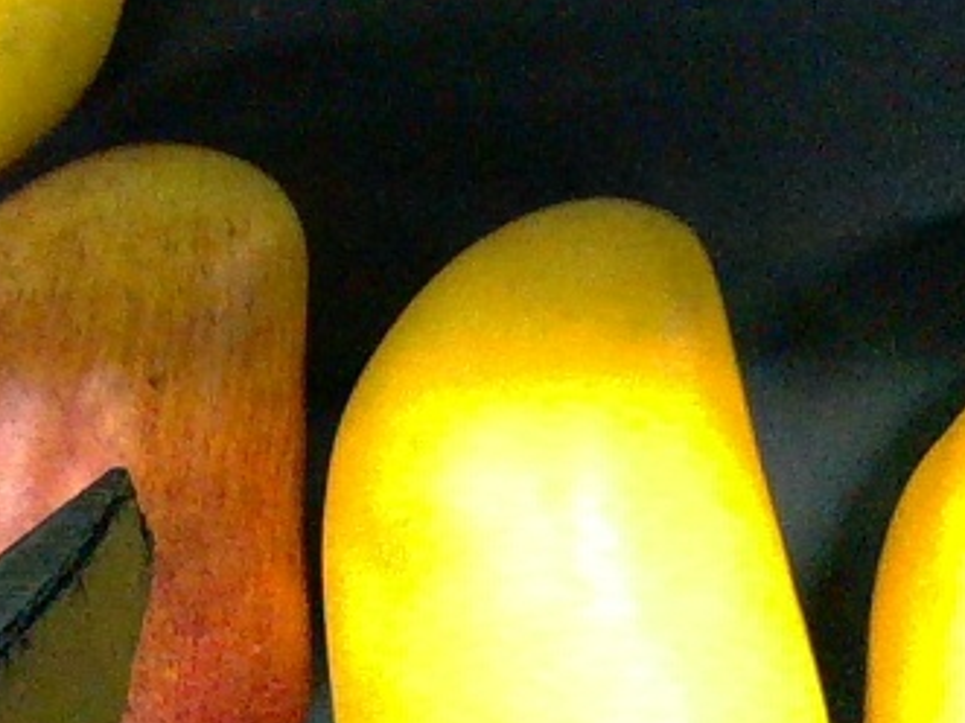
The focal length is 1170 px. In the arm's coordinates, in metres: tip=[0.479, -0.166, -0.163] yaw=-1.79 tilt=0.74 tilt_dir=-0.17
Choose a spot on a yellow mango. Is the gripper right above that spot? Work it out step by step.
Yellow mango: at (561, 581)
Where the gripper would land: (582, 501)
Gap right in the picture ≈ -0.002 m
Gap up in the picture ≈ -0.009 m
Picture right, in the arm's axes = (cos(yaw), sin(yaw)) = (cos(-1.79), sin(-1.79)) = (-0.217, -0.976)
Picture up, in the arm's axes = (-sin(yaw), cos(yaw)) = (0.976, -0.217)
Move = gap right · picture right + gap up · picture up = -0.002 · (-0.217, -0.976) + (-0.009) · (0.976, -0.217) = (-0.008, 0.004) m
Goal = tip + move = (0.479, -0.166) + (-0.008, 0.004) = (0.471, -0.162) m
Length of the move = √((-0.008)² + 0.004²) = 0.009 m
Lined up (within 0.02 m)? 0.009 < 0.02, so yes
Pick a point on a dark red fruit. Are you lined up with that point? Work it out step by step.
Dark red fruit: at (97, 435)
Where the gripper would land: (582, 501)
Gap right in the picture ≈ -0.057 m
Gap up in the picture ≈ 0.007 m
Picture right, in the arm's axes = (cos(yaw), sin(yaw)) = (cos(-1.79), sin(-1.79)) = (-0.217, -0.976)
Picture up, in the arm's axes = (-sin(yaw), cos(yaw)) = (0.976, -0.217)
Move = gap right · picture right + gap up · picture up = -0.057 · (-0.217, -0.976) + 0.007 · (0.976, -0.217) = (0.019, 0.054) m
Goal = tip + move = (0.479, -0.166) + (0.019, 0.054) = (0.498, -0.112) m
Length of the move = √(0.019² + 0.054²) = 0.057 m
Lined up (within 0.02 m)? 0.057 ≥ 0.02, so no
